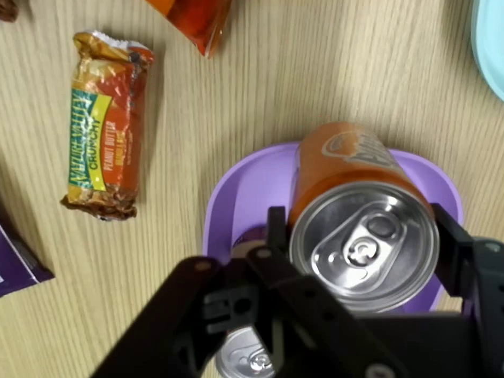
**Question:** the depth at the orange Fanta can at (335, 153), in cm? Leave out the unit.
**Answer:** 16.7

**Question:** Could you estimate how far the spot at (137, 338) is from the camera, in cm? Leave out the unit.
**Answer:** 9.1

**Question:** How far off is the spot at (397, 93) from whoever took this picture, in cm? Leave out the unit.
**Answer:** 26.3

